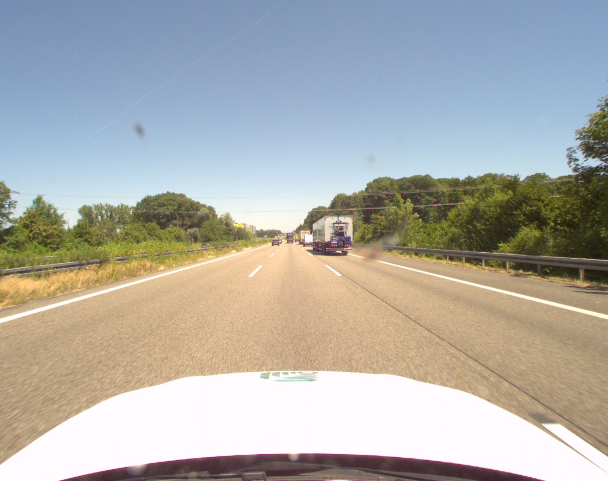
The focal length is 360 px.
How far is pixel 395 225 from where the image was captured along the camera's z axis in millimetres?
45920

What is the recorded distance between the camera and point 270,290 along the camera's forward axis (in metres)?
10.6

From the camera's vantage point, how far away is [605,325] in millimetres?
6276

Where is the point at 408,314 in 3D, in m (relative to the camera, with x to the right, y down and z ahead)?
(2.03, 1.44, 7.21)

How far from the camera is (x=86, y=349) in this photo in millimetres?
4959

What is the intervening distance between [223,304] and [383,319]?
374 cm

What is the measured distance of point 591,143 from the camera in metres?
15.4

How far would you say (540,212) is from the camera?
1915cm

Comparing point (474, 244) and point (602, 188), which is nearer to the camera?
point (602, 188)

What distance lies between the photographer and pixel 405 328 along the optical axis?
20.1 ft

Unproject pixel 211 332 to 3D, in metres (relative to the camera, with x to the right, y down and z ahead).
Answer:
(-1.54, 1.49, 5.82)

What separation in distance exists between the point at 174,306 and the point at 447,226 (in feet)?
96.1

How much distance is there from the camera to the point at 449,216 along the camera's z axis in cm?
2972

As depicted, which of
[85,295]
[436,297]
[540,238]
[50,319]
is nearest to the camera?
[50,319]

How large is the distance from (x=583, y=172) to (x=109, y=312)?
1824cm

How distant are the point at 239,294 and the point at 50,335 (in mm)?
4797

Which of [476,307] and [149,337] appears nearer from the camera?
[149,337]

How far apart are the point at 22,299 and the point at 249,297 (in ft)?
18.8

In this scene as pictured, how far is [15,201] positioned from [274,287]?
4059 centimetres

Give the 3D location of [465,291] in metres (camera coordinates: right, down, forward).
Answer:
(4.40, 1.39, 10.17)

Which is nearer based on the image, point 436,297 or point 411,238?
point 436,297

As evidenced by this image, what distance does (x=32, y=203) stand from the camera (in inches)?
1797

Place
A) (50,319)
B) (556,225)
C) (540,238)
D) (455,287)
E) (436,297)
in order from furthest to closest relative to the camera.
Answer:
(556,225)
(540,238)
(455,287)
(436,297)
(50,319)
